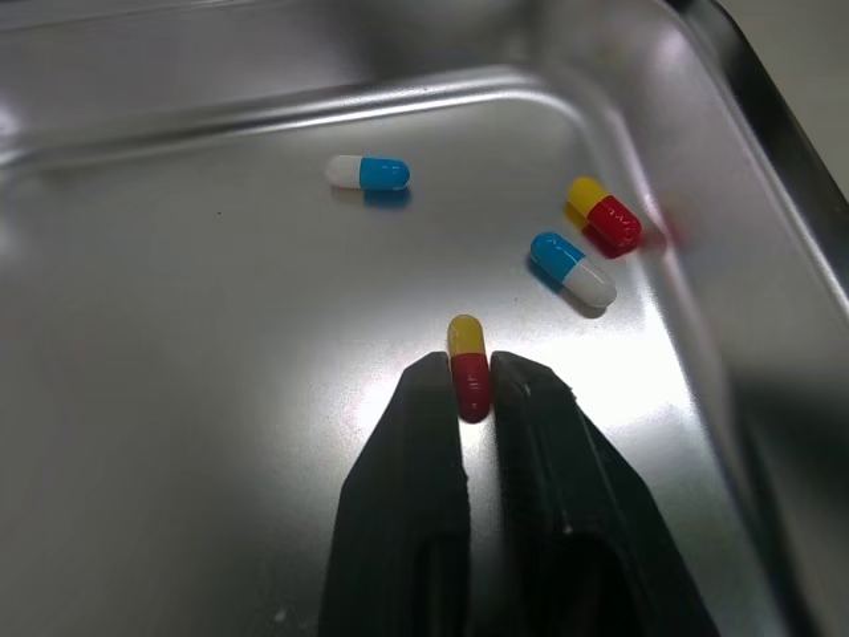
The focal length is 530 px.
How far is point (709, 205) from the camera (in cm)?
10.3
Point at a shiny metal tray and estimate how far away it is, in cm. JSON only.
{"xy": [216, 317], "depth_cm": 11.0}
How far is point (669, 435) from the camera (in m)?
0.097
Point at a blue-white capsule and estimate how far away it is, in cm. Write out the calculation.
Location: (349, 171)
Edges: (325, 170), (408, 176)
Span in the image = √((408 - 325)² + (176 - 170)²) = 83 px
Real span ≈ 1.9 cm
Depth = focal length × real span / span in the image = 530 × 1.9 / 83 = 12.1 cm
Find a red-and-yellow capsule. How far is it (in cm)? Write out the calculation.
Location: (617, 224)
Edges: (573, 182), (635, 242)
Span in the image = √((635 - 573)² + (242 - 182)²) = 86 px
Real span ≈ 1.9 cm
Depth = focal length × real span / span in the image = 530 × 1.9 / 86 = 11.7 cm
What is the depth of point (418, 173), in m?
0.125
